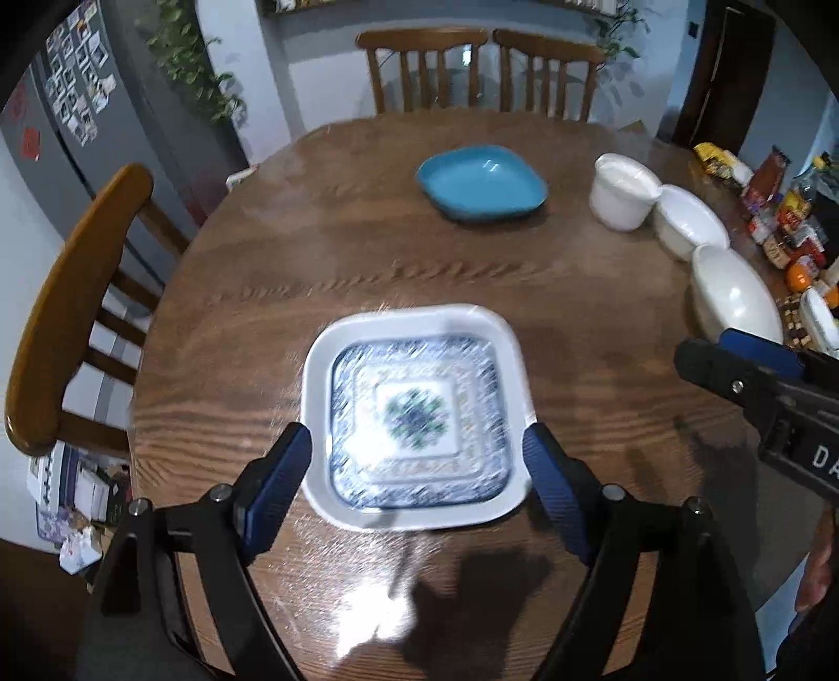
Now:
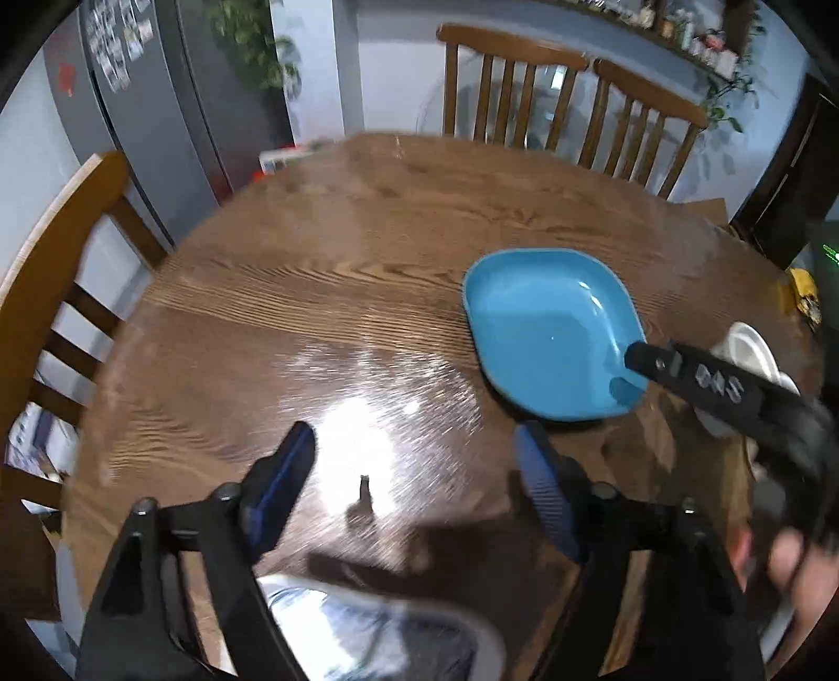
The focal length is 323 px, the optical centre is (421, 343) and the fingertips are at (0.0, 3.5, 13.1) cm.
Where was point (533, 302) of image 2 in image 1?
[465, 178]
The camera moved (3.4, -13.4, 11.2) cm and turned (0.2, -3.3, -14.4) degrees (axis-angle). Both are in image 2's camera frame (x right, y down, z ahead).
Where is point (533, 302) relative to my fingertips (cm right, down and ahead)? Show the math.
In image 1: (465, 178)
Lens distortion: too large to triangulate
Depth ~ 22.3 cm
Right of the camera ~ 8.1 cm
Down from the camera ~ -3.0 cm
Offset = (right, down, depth) - fingertips = (8.1, -3.0, 22.3) - (0.0, 3.5, 13.1) = (8.1, -6.5, 9.2) cm
Between the fingers? no
